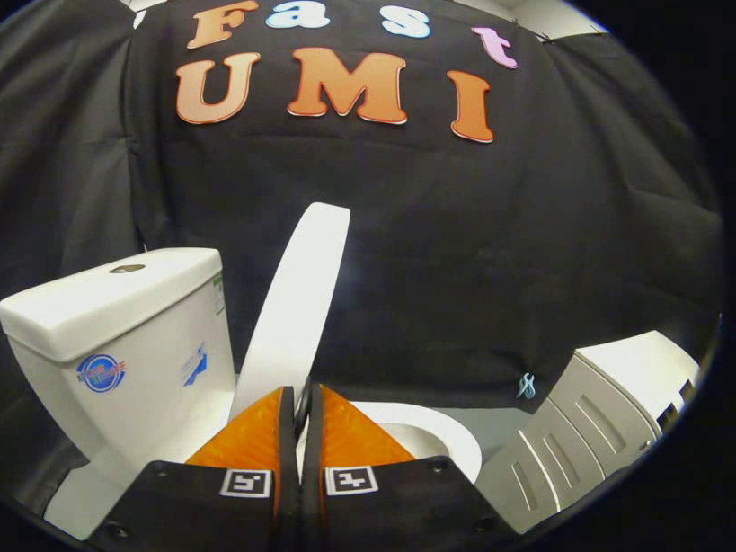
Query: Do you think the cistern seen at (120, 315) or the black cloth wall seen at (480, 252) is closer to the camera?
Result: The cistern
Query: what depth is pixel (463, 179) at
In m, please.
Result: 0.974 m
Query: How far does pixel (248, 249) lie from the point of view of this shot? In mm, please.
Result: 993 mm
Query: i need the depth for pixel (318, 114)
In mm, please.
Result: 865 mm
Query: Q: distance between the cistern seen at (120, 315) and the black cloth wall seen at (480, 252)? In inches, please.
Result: 42.7 in
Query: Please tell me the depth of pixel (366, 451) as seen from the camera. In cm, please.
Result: 8.8 cm
